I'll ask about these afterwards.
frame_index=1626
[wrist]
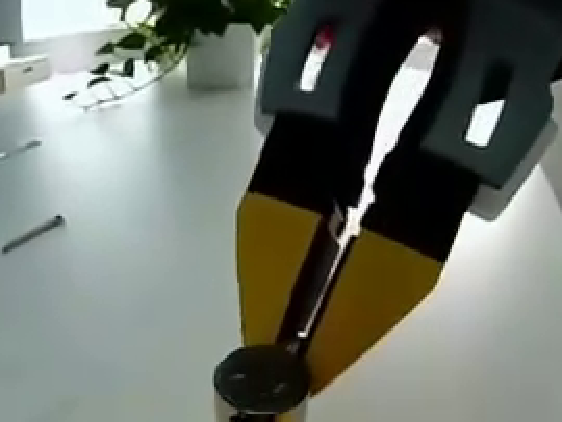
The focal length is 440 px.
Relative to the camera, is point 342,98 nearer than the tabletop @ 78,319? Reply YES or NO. YES
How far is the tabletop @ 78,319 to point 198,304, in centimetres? 5.9 centimetres or so.
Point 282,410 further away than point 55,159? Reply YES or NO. NO
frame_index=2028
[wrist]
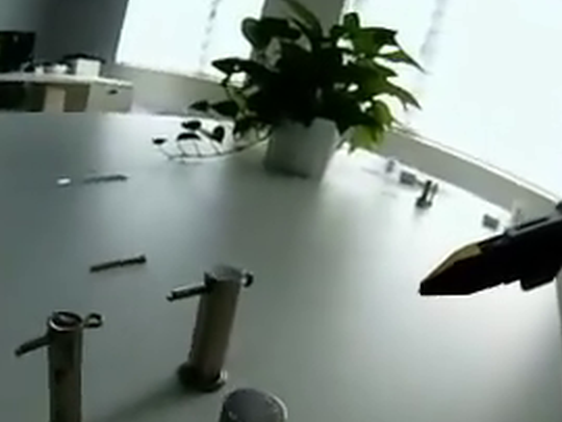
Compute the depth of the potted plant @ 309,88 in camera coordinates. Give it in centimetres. 81.6 centimetres.
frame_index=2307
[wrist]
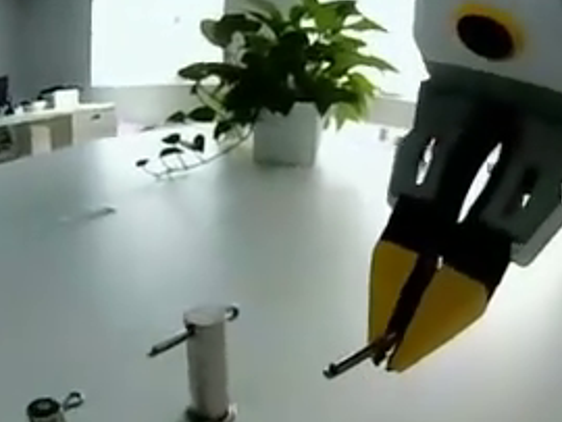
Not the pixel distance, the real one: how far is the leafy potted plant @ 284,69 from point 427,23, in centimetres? ~66.3 centimetres
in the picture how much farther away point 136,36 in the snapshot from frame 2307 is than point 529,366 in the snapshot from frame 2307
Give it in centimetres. Roughly 333.5 centimetres.
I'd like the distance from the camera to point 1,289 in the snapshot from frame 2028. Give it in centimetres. Looks like 24.5 centimetres.
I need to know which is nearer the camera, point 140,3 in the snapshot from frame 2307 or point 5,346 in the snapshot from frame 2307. It's point 5,346 in the snapshot from frame 2307.
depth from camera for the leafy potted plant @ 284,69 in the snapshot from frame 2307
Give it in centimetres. About 79.1 centimetres.
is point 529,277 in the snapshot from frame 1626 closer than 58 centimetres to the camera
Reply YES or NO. YES
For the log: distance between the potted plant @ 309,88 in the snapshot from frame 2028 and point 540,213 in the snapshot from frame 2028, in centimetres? About 184.8 centimetres, straight-line.
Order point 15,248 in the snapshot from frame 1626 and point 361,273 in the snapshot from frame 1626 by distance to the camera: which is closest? That would be point 361,273 in the snapshot from frame 1626.
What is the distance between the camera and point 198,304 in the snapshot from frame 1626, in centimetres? Maybe 20.5 centimetres.
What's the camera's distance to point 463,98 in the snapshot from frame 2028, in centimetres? The depth is 233.7 centimetres.
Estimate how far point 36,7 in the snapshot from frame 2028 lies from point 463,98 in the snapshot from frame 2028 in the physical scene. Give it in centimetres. About 491.2 centimetres.
